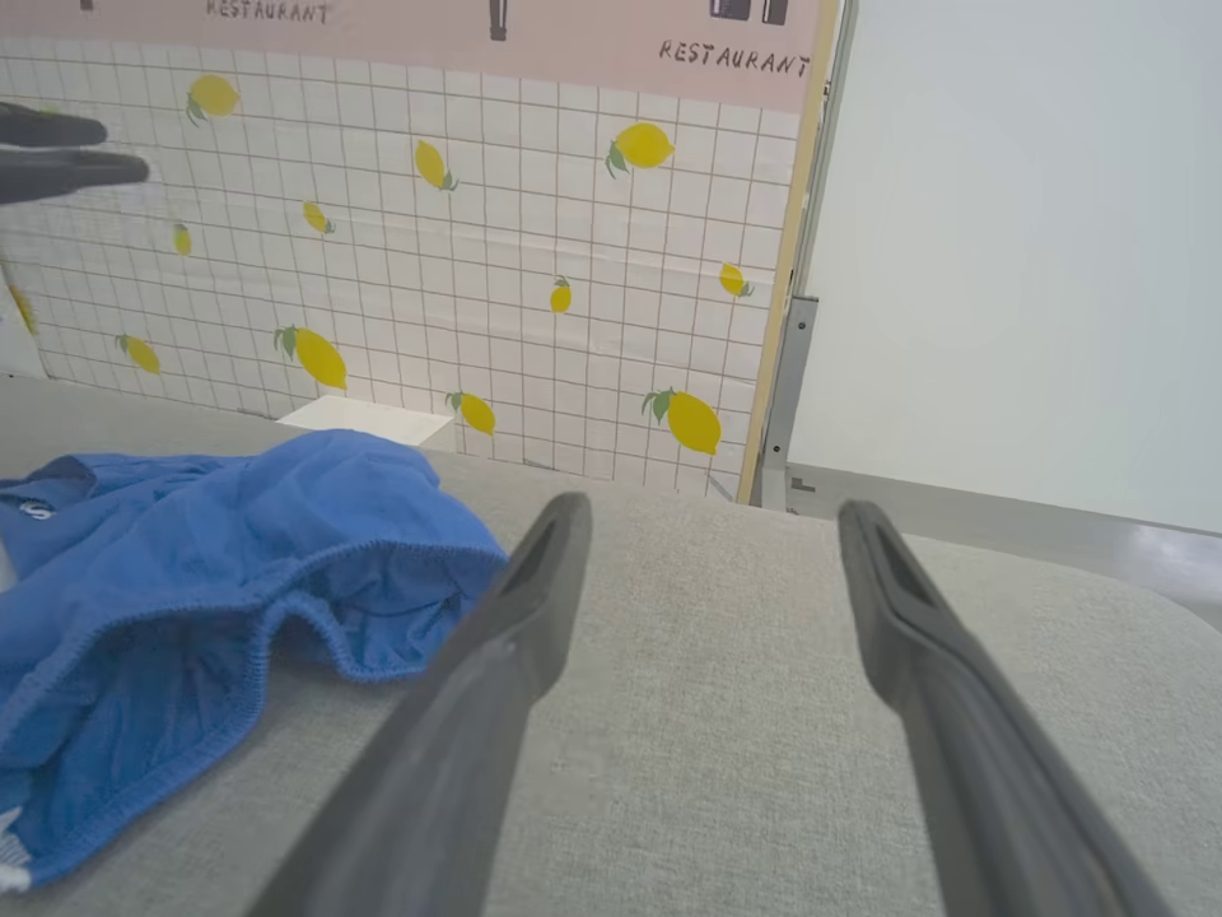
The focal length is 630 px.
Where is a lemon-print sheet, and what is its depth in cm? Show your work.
Position in the image: (462, 243)
Edges: (334, 392), (371, 61)
Size in the image = sqrt((371 - 334)**2 + (392 - 61)**2) = 333 px
Physical size ~ 47.3 cm
Distance from the camera = focal length * physical size / size in the image = 630 * 47.3 / 333 = 89.5 cm
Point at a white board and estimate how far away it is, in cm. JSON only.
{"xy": [1157, 259], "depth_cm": 89.5}
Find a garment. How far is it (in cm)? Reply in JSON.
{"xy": [157, 564], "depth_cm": 24.4}
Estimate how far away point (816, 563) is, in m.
0.36
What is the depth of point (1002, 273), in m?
0.93
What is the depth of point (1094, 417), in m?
1.00
